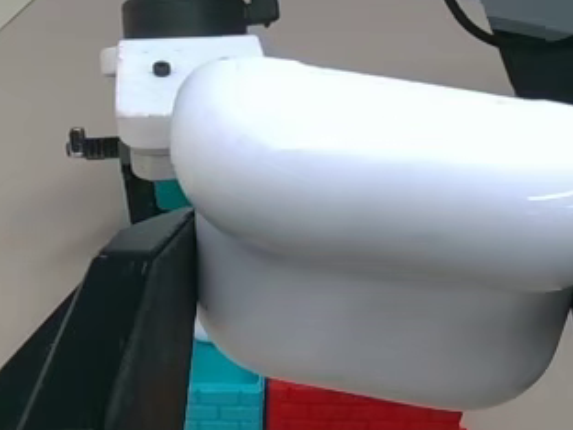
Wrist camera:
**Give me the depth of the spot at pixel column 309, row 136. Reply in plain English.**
It's roughly 7.6 cm from the lens.

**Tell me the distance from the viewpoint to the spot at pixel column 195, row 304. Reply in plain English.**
Somewhere near 10.0 cm.

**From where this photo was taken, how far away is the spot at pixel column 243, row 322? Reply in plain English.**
That's 9.6 cm.

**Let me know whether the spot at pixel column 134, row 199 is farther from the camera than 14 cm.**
Yes.

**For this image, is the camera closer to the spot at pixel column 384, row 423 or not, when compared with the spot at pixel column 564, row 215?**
No.

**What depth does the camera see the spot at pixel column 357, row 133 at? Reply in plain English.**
The depth is 7.6 cm.

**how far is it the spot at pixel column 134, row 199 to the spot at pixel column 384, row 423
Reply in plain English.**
Around 13.4 cm, point to point.

